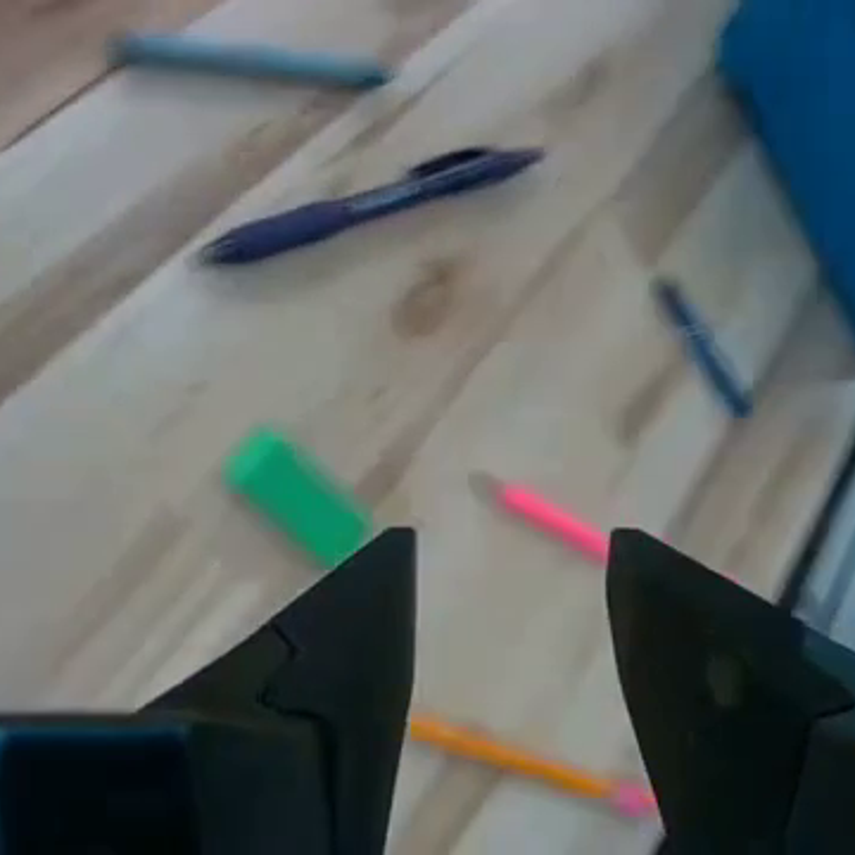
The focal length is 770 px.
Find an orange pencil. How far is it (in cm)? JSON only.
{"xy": [521, 761], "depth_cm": 29.1}
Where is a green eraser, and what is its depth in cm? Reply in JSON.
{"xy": [295, 497], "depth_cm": 23.4}
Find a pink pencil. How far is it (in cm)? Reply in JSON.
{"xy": [545, 516], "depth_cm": 29.8}
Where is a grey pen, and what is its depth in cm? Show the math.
Location: (248, 60)
Edges: (112, 46), (390, 76)
Apparent size = √((390 - 112)² + (76 - 46)²) = 280 px
Real size ≈ 8.7 cm
Depth = focal length · real size / apparent size = 770 · 8.7 / 280 = 23.9 cm
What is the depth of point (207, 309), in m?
0.222
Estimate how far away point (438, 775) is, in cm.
27.1
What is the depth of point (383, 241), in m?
0.259
